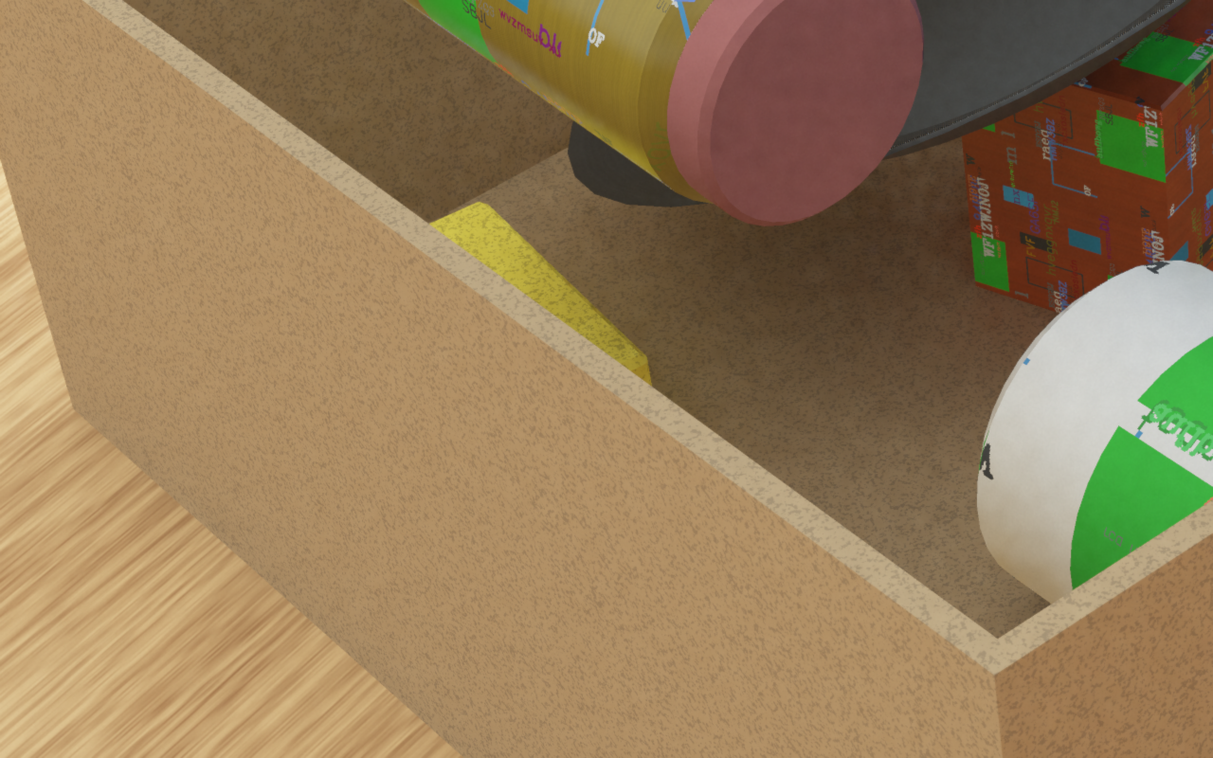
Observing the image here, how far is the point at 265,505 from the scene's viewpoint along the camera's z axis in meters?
0.927

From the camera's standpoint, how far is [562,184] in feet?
3.507

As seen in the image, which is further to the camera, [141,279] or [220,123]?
[141,279]

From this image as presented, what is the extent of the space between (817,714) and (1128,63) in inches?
11.14

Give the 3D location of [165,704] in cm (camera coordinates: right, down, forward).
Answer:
(-10.9, 8.1, 92.4)

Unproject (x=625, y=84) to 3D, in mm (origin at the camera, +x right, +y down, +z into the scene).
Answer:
(4, -66, 830)

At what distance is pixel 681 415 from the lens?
2.344 feet

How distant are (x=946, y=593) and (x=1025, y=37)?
0.140 metres

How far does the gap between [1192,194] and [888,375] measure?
0.305 feet

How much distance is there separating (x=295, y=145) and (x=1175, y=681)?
0.236 metres

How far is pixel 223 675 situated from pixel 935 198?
0.250m

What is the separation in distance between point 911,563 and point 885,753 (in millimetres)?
226

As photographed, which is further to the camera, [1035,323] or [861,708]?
[1035,323]

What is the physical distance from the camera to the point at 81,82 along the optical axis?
89.1 cm

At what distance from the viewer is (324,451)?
2.865ft

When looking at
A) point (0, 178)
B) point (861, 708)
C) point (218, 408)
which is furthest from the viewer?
point (0, 178)

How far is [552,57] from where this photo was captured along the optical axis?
0.851m

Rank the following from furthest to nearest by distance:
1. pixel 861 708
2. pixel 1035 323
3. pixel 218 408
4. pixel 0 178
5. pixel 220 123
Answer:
pixel 0 178 > pixel 1035 323 > pixel 218 408 > pixel 220 123 > pixel 861 708

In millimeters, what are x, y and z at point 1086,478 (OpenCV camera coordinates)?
(108, 22, 835)

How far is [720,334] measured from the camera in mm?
1004

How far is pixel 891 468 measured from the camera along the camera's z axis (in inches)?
37.47

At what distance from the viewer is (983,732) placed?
661 millimetres
